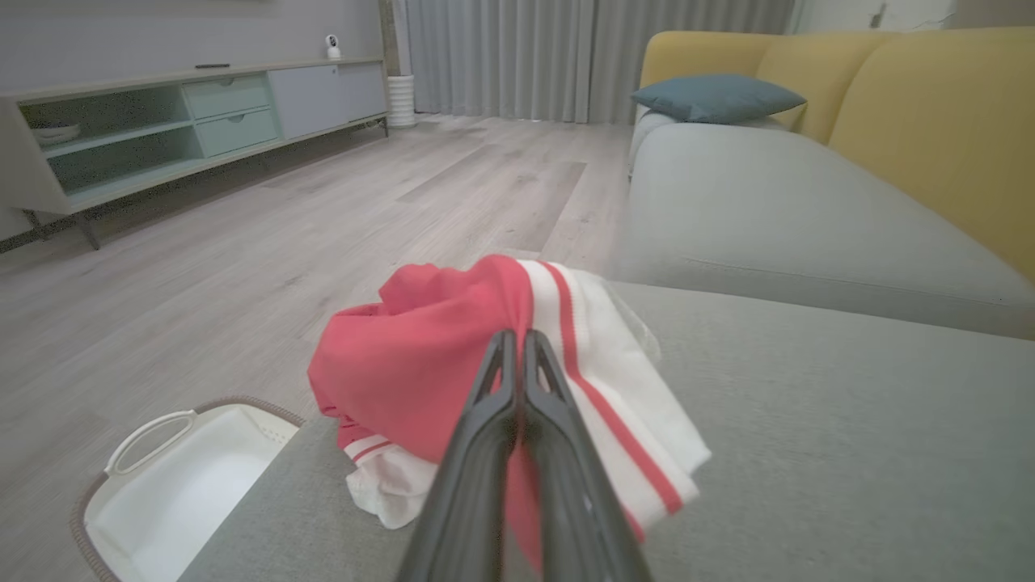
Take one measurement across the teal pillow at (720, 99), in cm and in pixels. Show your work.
True size ~ 64.3 cm
Edge pixels: (633, 99), (804, 99)
Size in the image = 804 - 633 = 171 px
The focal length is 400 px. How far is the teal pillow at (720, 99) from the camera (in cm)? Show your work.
Depth = focal length * true size / size in the image = 400 * 64.3 / 171 = 150.4 cm
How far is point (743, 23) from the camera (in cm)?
287.5
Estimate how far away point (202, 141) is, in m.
1.620
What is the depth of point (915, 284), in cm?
50.4
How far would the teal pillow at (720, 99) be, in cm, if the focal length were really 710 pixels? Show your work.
Depth = focal length * true size / size in the image = 710 * 64.3 / 171 = 267.0 cm
